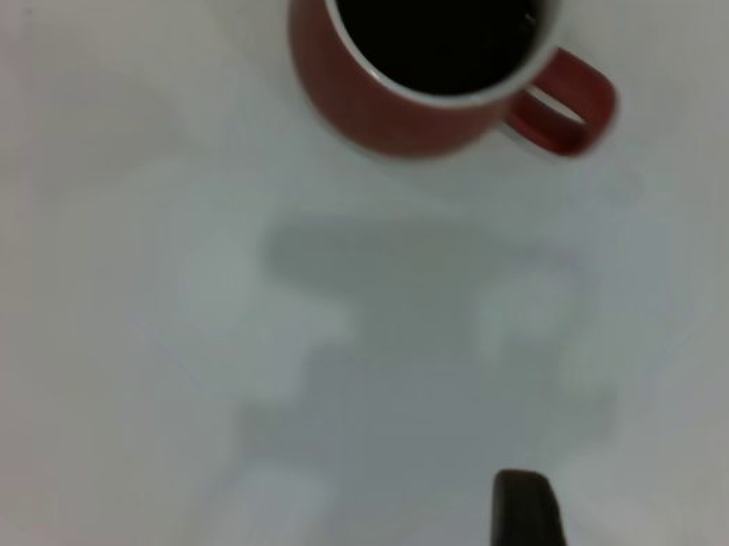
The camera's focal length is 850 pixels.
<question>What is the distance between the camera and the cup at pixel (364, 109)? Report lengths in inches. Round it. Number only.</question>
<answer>12</answer>
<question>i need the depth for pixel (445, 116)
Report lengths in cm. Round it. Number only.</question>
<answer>29</answer>
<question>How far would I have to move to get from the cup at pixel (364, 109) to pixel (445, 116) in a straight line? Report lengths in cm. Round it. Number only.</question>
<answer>3</answer>
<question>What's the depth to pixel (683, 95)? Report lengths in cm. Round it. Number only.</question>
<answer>38</answer>
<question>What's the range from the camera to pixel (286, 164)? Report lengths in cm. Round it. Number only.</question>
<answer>35</answer>
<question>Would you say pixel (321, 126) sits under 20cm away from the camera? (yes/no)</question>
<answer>no</answer>
